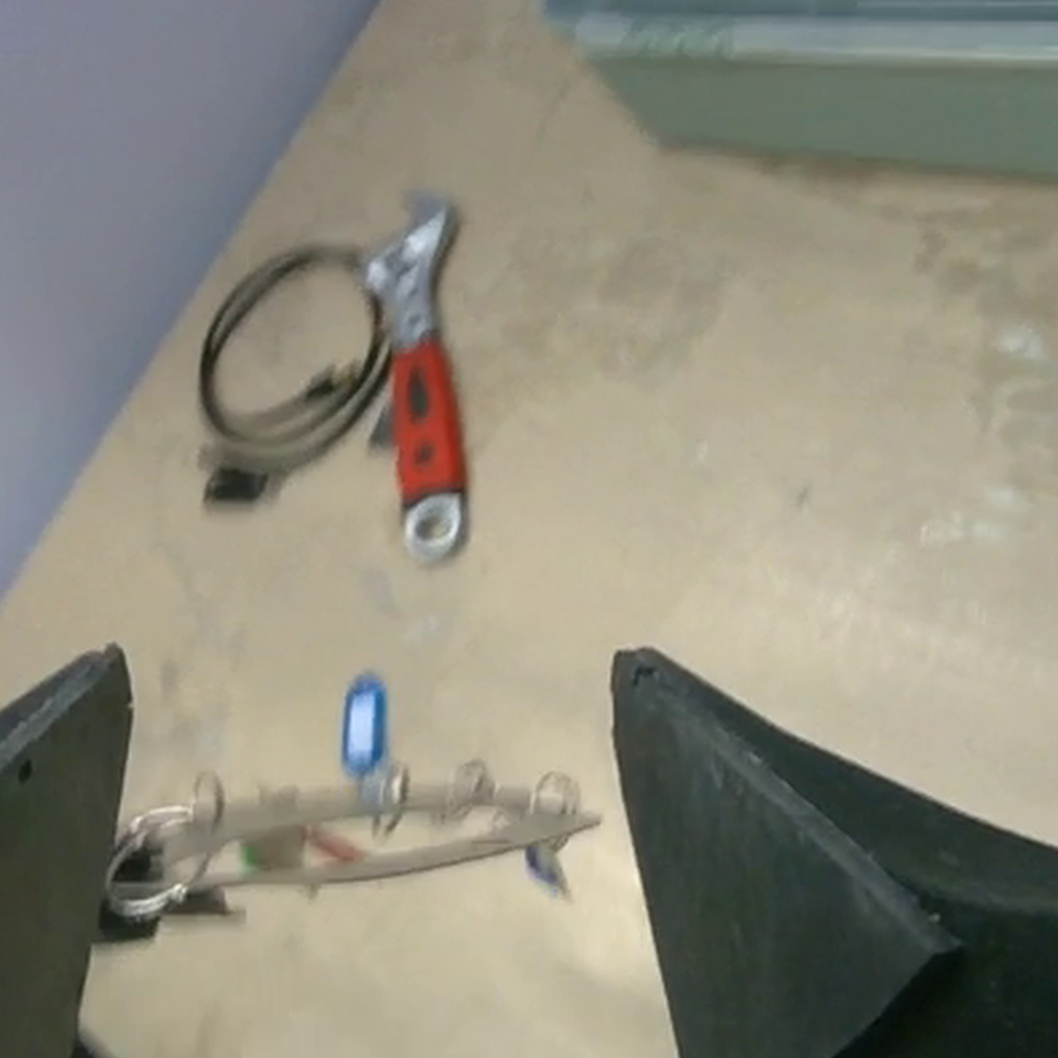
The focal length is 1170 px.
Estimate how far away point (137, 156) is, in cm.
81.0
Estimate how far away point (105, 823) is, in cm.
12.5
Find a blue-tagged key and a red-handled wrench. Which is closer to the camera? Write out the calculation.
Blue-tagged key: pixel (368, 697), depth: about 56.7 cm
Red-handled wrench: pixel (400, 269), depth: about 69.8 cm
Depths: 56.7 < 69.8
Closer to the camera: blue-tagged key
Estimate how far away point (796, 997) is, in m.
0.081
